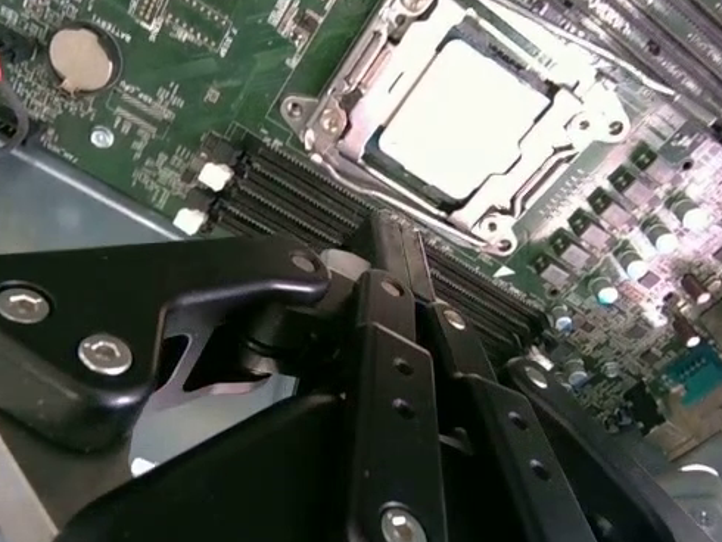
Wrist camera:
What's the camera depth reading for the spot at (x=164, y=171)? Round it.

It's about 21 centimetres away.

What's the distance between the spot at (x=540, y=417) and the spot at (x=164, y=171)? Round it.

My estimate is 16 centimetres.

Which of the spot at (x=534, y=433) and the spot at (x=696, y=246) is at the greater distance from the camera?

The spot at (x=696, y=246).

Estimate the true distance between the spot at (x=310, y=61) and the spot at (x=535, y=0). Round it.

Close to 7 centimetres.

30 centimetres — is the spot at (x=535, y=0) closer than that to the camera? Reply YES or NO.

YES

